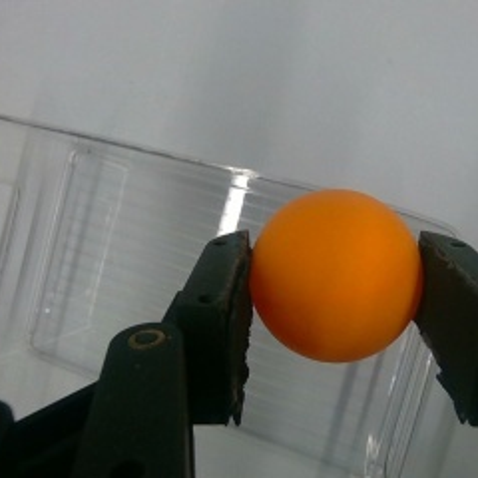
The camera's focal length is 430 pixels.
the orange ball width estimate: 3.4 cm
